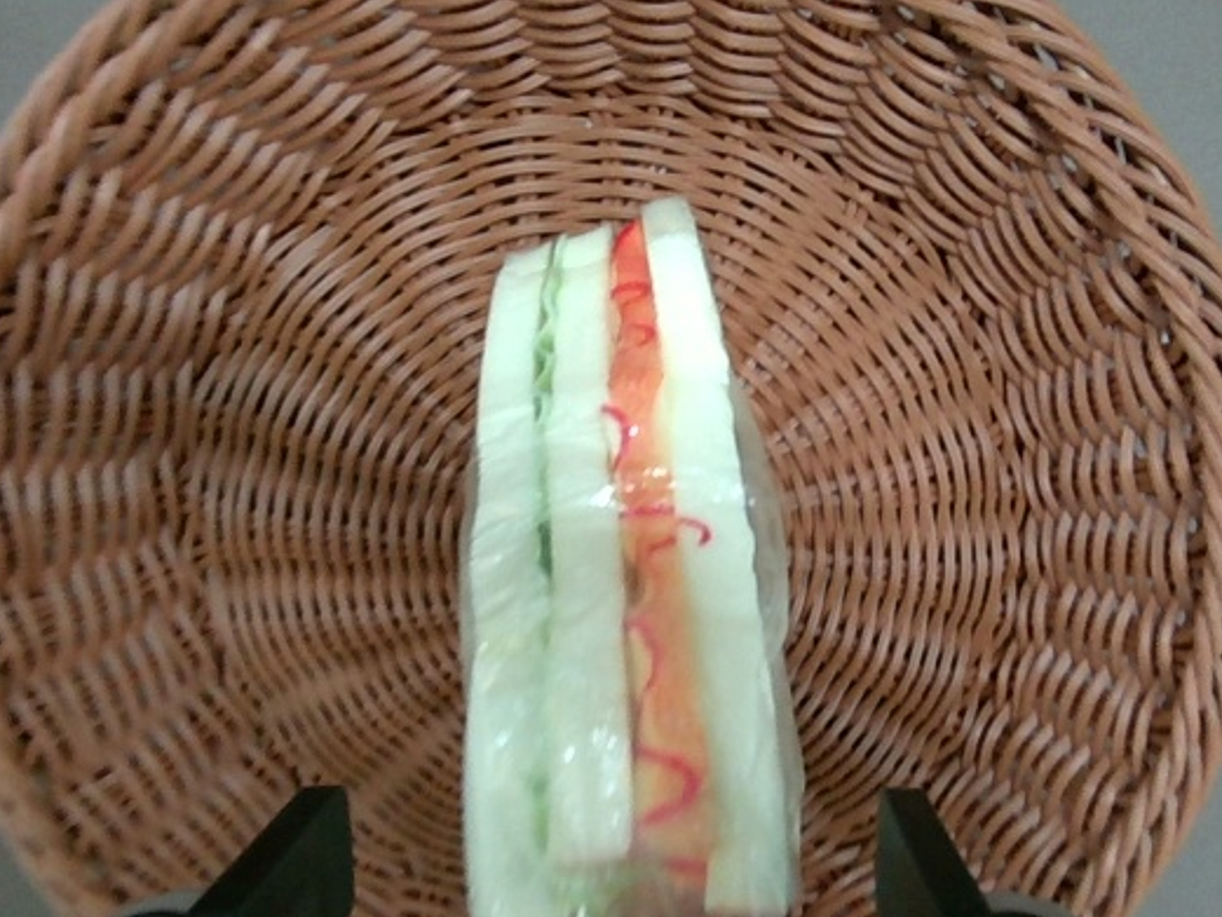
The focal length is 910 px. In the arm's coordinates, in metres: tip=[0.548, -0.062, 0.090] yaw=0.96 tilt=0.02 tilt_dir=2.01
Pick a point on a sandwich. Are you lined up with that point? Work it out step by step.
Sandwich: pixel (622, 641)
Spot straight below the gripper: (621, 805)
Gap right in the picture ≈ 0.002 m
Gap up in the picture ≈ 0.037 m
Picture right, in the arm's axes = (cos(yaw), sin(yaw)) = (cos(0.96), sin(0.96)) = (0.574, 0.819)
Picture up, in the arm's axes = (-sin(yaw), cos(yaw)) = (-0.819, 0.574)
Move = gap right * picture right + gap up * picture up = 0.002 * (0.574, 0.819) + 0.037 * (-0.819, 0.574) = (-0.029, 0.023) m
Goal = tip + move = (0.548, -0.062) + (-0.029, 0.023) = (0.519, -0.039) m
Distance to move = sqrt((-0.029)^2 + 0.023^2) = 0.037 m
Lined up (within 0.02 m)? 0.037 >= 0.02, so no
